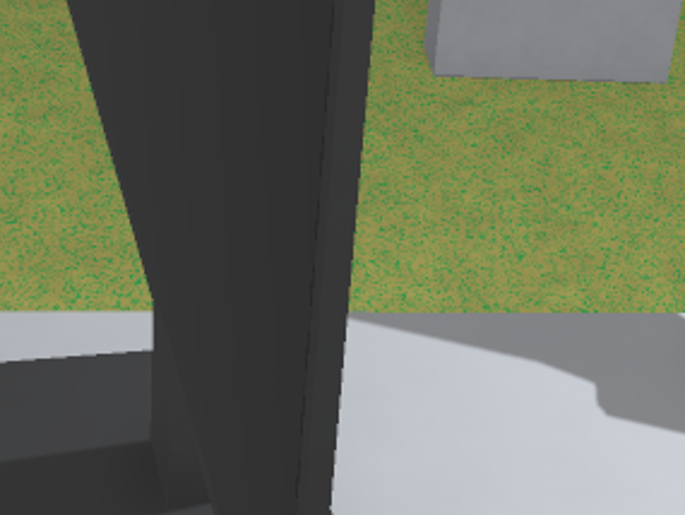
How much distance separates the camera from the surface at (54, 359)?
981 mm

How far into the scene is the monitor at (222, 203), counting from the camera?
623 mm

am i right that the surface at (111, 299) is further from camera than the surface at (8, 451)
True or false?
true

